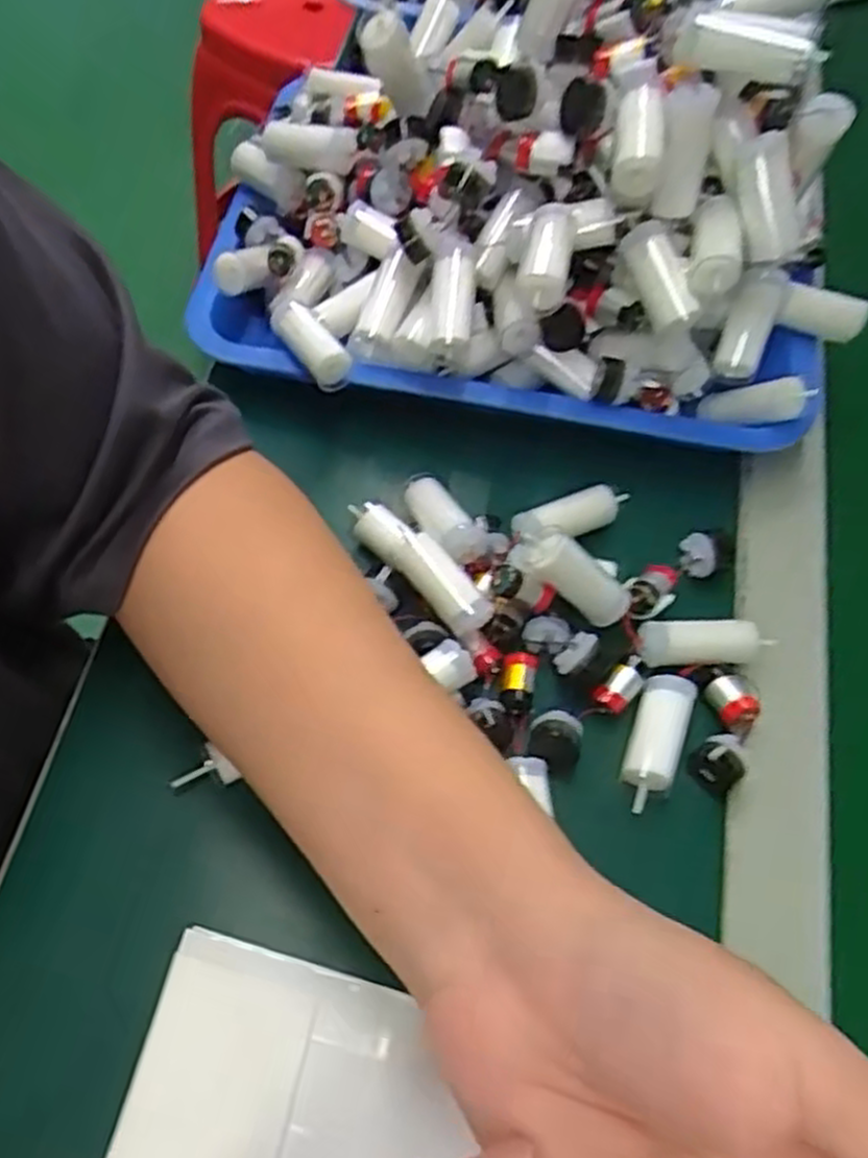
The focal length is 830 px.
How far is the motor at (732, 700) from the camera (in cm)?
36.2
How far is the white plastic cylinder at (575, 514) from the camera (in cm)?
40.8
